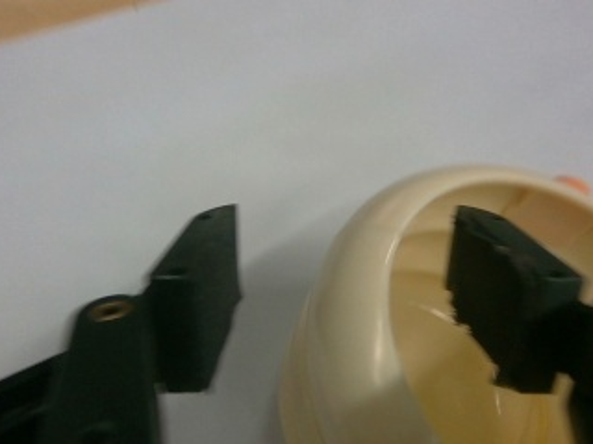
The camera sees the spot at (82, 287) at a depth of 17.4 cm.
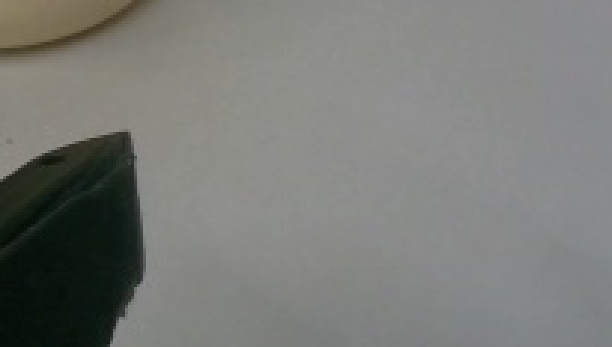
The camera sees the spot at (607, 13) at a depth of 23.3 cm.
